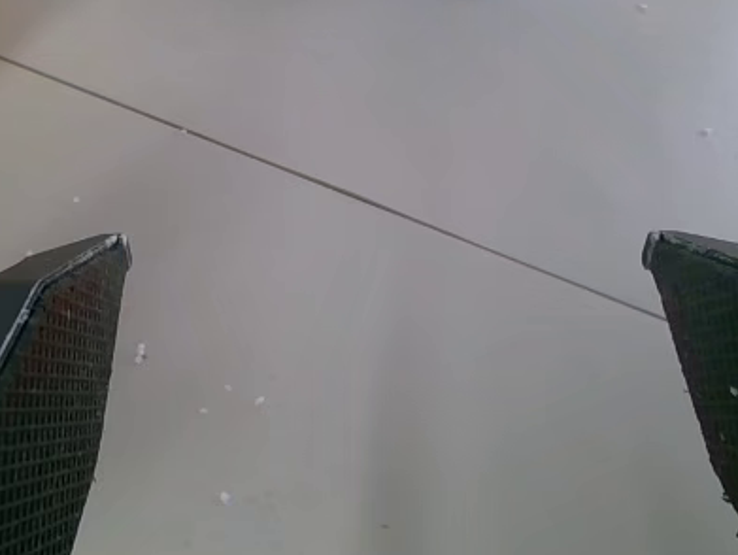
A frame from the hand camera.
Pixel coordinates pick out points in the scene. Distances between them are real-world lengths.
How far is the point at (112, 116) located from the point at (78, 450)? Don't use digits.
twenty-six centimetres
From where the camera sits, does the point at (57, 427) lie nearer than the point at (404, 252)?
yes
The point at (272, 144) is how far from the camera? Don't use digits.
thirty-three centimetres
Tell me if the point at (78, 450) is beyond 20 centimetres from the camera.
no
So how far away from us is the point at (112, 116) in this picture? Don't use digits.
thirty-one centimetres
What distance separates the point at (391, 476) from the point at (272, 144)? Don't use digits.
fifteen centimetres
